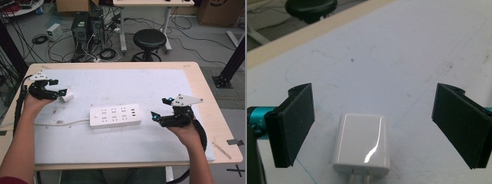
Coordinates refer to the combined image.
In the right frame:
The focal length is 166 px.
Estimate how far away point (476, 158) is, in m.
0.069
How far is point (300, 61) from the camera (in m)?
0.250
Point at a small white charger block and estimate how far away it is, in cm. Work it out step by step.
Position in the image: (361, 145)
Opposite edges: (361, 114), (361, 174)
Size in pixels = 174 − 114 = 60 px
Physical size ≈ 5.0 cm
Depth = focal length × physical size / size in pixels = 166 × 5.0 / 60 = 13.8 cm
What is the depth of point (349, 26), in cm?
32.5
